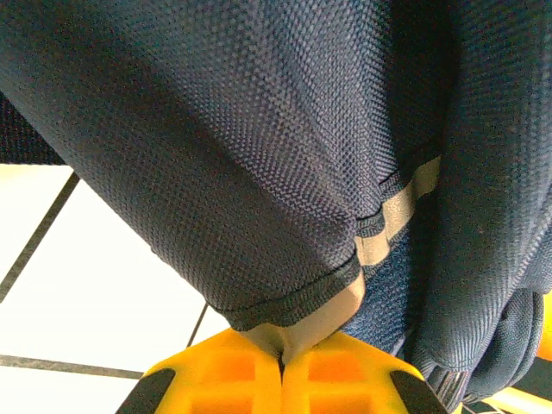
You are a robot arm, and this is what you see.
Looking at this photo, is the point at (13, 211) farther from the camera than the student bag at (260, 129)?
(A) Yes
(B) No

(A) Yes

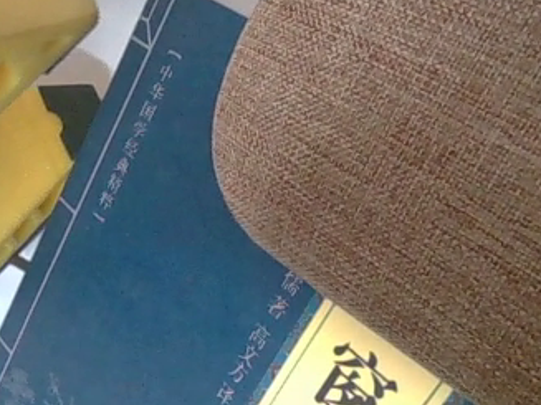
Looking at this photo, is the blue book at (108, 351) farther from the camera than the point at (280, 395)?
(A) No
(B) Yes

(B) Yes

